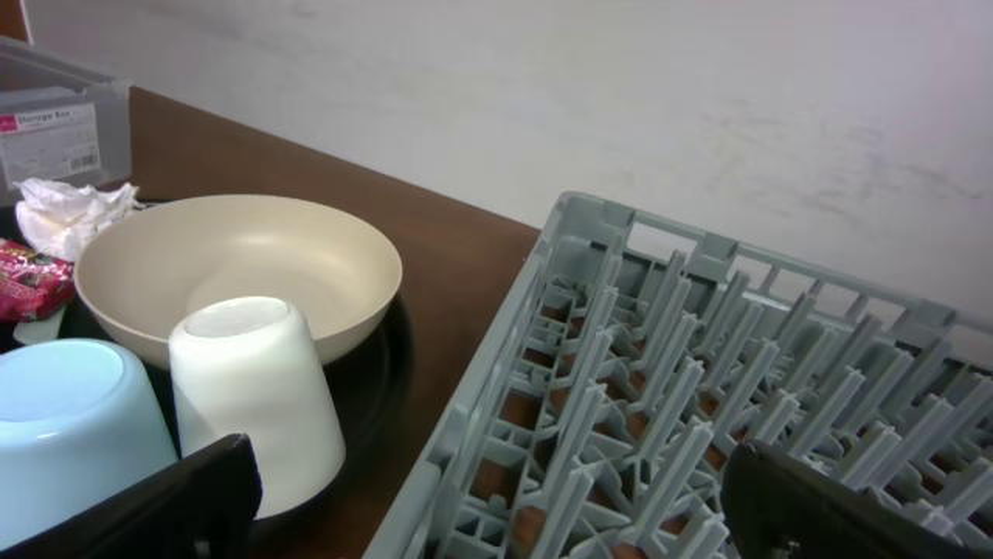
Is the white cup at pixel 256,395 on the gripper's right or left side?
Left

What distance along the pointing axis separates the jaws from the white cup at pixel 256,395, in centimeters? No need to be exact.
About 10cm

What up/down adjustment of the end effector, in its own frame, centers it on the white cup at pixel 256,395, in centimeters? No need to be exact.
6cm down

